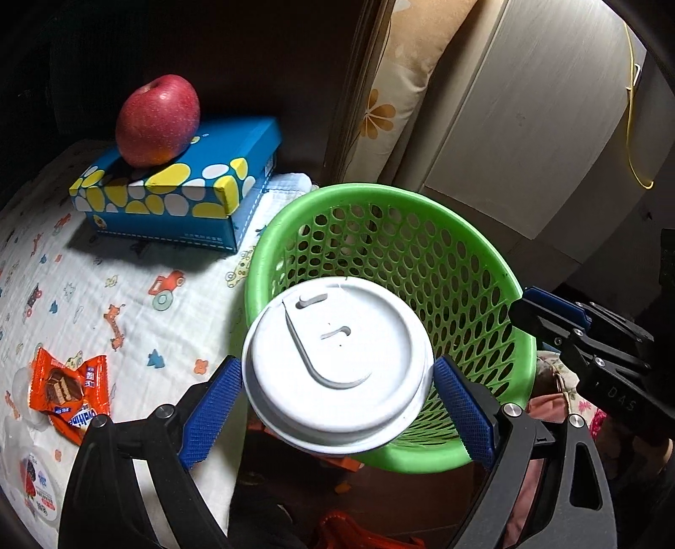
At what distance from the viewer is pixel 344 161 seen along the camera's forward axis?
0.365 meters

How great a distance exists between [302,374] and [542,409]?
71.4 cm

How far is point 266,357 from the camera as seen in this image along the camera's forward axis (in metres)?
0.103

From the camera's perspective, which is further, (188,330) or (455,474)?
(455,474)

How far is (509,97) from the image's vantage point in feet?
1.024

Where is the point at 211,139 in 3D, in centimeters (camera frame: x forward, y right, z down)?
(20.7, -12.5, -14.7)

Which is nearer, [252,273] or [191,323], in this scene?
[252,273]

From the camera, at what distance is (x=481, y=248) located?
263mm

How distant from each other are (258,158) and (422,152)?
0.496 meters

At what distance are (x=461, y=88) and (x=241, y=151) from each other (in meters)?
0.462

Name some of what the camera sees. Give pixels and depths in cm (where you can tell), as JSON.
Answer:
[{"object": "orange snack wrapper", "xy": [68, 390]}, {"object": "white-lidded cup", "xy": [337, 362], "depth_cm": 10.2}, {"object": "apple", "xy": [157, 120], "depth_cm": 13.8}, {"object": "printed cloth", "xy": [139, 262], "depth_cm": 21.8}, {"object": "blue spotted box", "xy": [185, 186], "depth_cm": 16.6}, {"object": "green mesh basket", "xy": [379, 190]}]

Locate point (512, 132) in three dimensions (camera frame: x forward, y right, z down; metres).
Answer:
(0.368, 0.358, -0.316)

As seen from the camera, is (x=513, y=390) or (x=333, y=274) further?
(x=333, y=274)

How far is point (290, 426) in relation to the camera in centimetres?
9.3

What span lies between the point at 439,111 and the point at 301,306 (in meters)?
0.605

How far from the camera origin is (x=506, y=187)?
47.6 cm

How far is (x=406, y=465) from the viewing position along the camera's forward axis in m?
0.120

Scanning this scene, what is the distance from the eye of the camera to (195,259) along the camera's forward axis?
9.02 inches
